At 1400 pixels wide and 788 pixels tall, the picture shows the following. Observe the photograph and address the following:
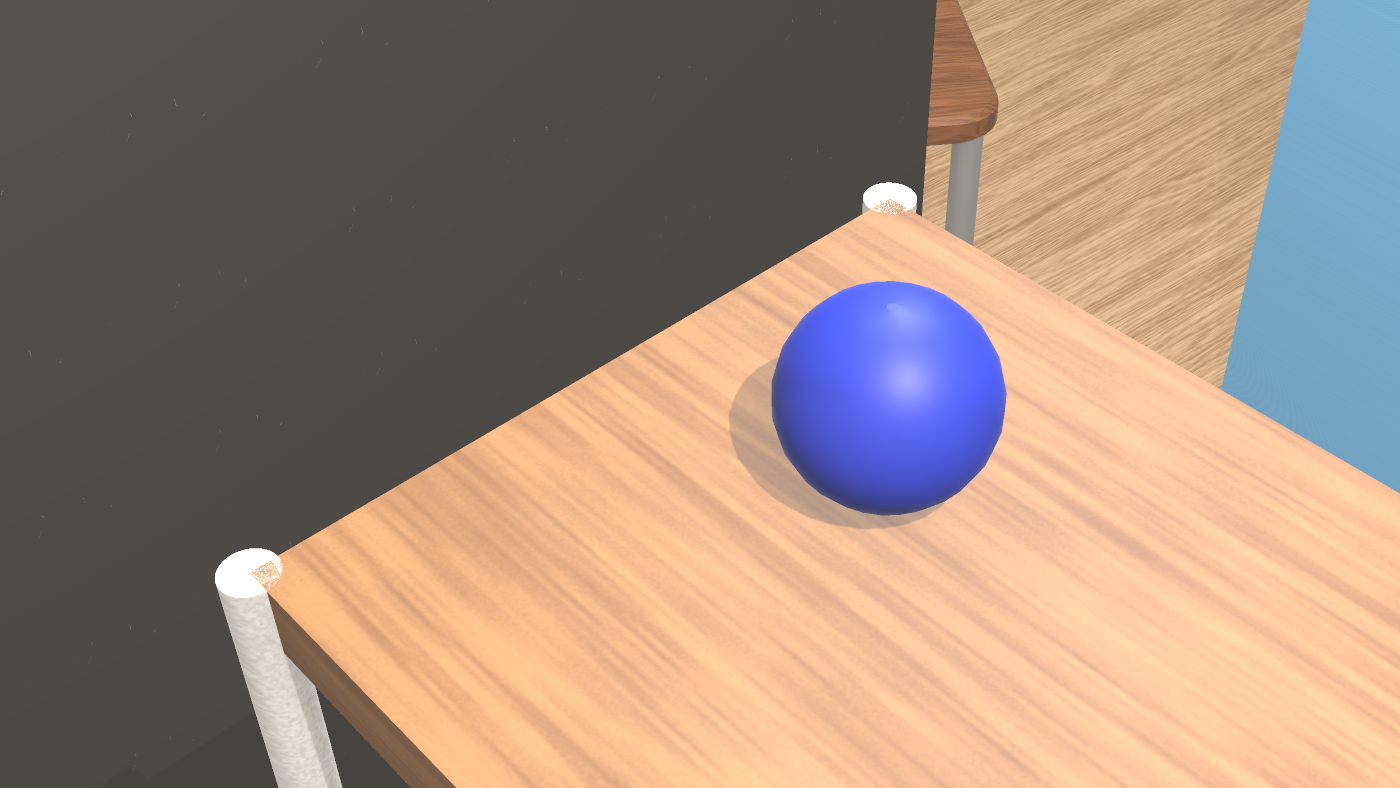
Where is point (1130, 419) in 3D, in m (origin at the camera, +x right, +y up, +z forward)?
(0.079, -0.005, 0.326)

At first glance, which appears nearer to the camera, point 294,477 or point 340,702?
point 340,702

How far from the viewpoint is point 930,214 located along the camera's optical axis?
2.238 metres

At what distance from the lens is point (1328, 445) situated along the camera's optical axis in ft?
6.001

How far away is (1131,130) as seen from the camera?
2367 millimetres

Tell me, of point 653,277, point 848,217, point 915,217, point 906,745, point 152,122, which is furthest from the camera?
point 848,217

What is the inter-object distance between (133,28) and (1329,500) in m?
0.314

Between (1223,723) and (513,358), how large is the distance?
1.208ft

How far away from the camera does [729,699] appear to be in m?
0.281

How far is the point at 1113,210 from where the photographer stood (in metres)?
2.234

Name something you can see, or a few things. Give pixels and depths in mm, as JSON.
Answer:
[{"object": "ball", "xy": [888, 398], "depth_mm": 283}]

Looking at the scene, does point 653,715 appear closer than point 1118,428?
Yes

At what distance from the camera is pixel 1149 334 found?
2.053 metres

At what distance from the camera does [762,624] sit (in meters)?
0.292

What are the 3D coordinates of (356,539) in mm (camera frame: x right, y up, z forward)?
(-60, -25, 309)

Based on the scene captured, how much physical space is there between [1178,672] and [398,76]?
315mm

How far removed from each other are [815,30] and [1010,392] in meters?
0.310

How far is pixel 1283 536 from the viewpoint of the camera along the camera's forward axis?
0.304 m
